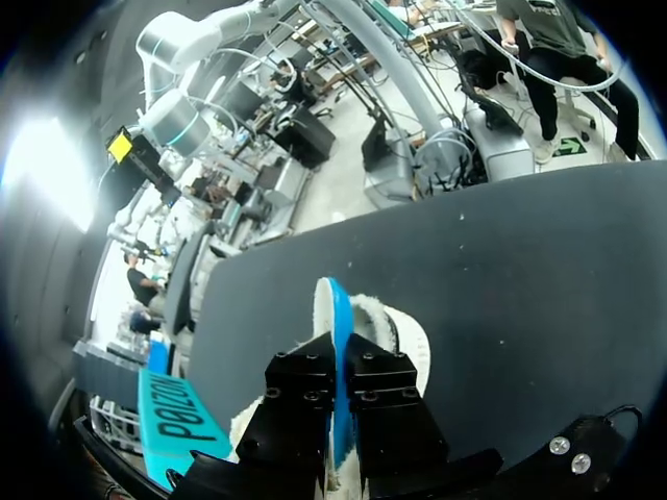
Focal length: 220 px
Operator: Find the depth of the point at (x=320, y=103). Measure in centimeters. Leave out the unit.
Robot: 311
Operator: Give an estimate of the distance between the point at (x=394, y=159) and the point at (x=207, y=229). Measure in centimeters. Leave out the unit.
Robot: 108
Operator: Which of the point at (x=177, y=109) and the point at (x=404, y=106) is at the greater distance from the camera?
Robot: point at (x=404, y=106)
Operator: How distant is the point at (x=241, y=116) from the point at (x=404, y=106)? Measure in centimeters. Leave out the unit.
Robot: 154
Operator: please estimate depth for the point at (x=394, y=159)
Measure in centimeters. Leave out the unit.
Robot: 92
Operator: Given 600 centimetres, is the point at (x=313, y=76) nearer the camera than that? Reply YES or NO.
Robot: YES
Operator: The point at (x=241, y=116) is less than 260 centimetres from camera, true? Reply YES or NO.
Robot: YES
